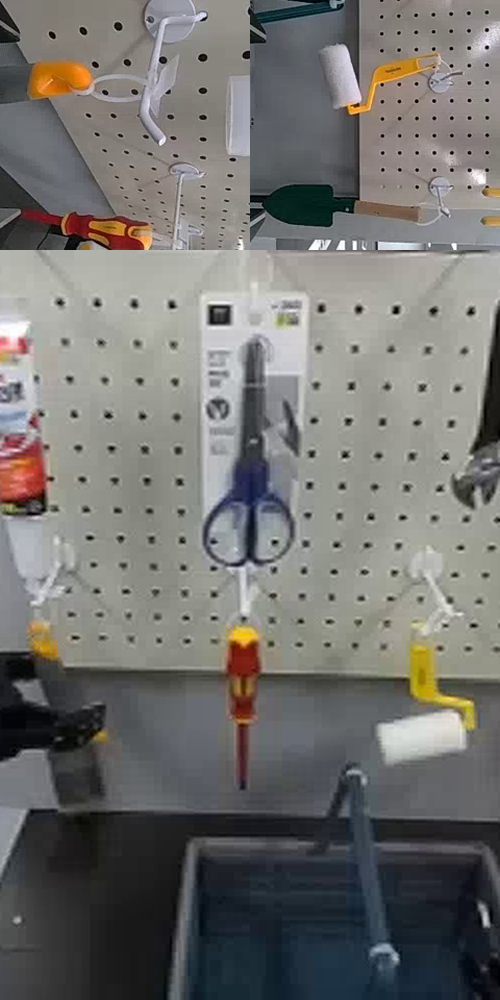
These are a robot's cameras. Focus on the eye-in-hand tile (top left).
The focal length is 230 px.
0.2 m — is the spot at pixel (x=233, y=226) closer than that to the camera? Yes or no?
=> No.
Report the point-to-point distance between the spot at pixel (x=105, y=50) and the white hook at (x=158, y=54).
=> Around 0.073 m.
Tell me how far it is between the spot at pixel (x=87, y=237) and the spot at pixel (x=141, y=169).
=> Around 0.100 m.
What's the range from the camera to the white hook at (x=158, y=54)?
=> Around 0.117 m.
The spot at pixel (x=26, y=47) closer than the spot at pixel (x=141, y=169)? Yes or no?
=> Yes.
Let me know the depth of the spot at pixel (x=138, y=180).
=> Around 0.307 m.
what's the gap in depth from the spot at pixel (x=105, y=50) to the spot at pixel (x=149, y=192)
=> Around 0.144 m.
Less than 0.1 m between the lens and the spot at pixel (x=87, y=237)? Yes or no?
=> No.
